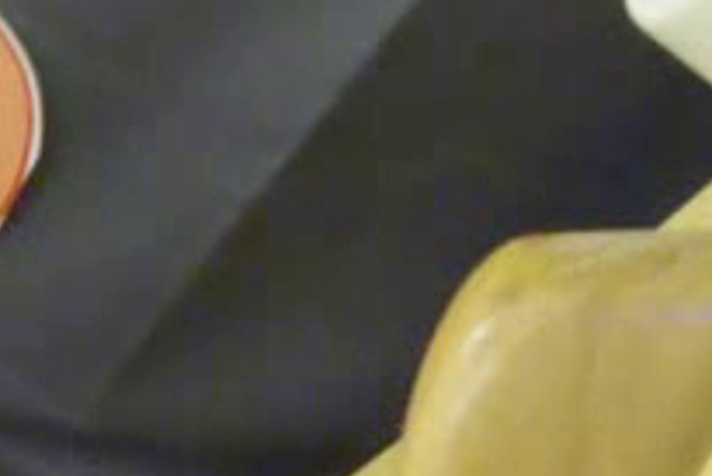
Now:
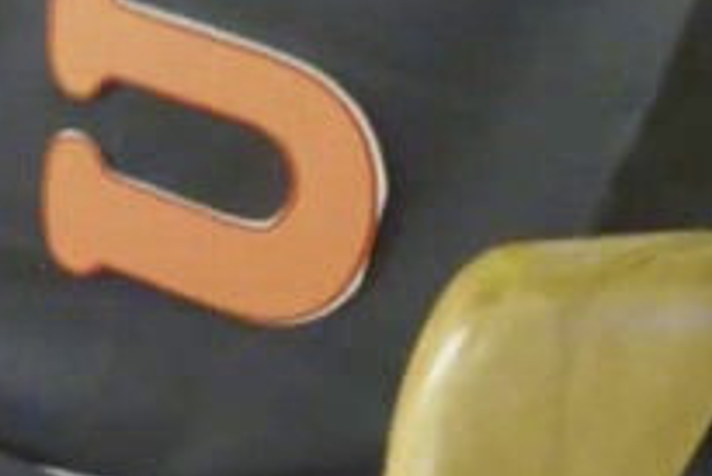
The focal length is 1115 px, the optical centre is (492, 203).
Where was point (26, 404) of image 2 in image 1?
out of view
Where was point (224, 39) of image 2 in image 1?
out of view
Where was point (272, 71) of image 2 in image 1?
out of view
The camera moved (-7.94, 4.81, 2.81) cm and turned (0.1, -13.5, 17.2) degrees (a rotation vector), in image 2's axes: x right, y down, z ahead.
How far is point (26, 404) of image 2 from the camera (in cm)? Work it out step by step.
Same point in image 1: out of view, so can't triangulate
Depth by eye ~ 102.0 cm
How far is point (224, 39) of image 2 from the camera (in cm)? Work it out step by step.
Same point in image 1: out of view, so can't triangulate
Depth by eye ~ 77.3 cm
